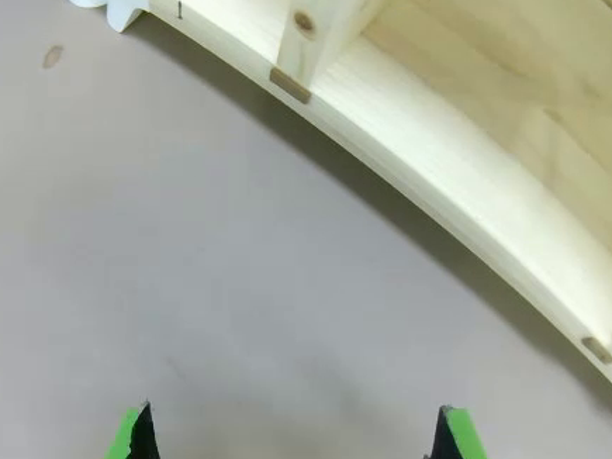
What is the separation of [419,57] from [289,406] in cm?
17.8

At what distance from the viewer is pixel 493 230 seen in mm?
207

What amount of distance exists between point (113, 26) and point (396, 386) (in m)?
0.261

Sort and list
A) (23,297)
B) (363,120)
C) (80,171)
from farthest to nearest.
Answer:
1. (80,171)
2. (23,297)
3. (363,120)

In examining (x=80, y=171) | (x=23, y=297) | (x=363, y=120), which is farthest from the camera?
(x=80, y=171)

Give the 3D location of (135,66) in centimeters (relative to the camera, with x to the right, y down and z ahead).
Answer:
(-9.6, -9.5, 27.1)

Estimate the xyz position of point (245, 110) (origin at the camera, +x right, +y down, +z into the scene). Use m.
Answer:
(-0.033, -0.066, 0.276)

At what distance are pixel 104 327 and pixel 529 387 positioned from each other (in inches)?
9.36

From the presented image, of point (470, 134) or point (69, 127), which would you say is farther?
point (69, 127)

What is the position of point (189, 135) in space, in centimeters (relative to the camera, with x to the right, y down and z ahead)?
(-6.2, -5.1, 26.6)

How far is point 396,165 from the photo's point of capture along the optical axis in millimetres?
213

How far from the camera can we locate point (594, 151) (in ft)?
0.755

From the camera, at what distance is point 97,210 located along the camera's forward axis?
0.811 feet

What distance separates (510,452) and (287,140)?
0.714 ft

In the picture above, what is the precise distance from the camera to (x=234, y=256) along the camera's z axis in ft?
0.835

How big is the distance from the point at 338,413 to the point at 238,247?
99 mm

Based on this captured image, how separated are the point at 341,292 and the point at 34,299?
0.159 metres

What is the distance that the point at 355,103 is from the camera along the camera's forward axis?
20.7 cm

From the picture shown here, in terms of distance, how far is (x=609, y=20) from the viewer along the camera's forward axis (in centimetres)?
25.2

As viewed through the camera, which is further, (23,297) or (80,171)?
(80,171)

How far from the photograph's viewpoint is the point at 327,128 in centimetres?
22.6

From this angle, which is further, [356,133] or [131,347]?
[131,347]

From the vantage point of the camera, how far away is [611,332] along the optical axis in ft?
0.683
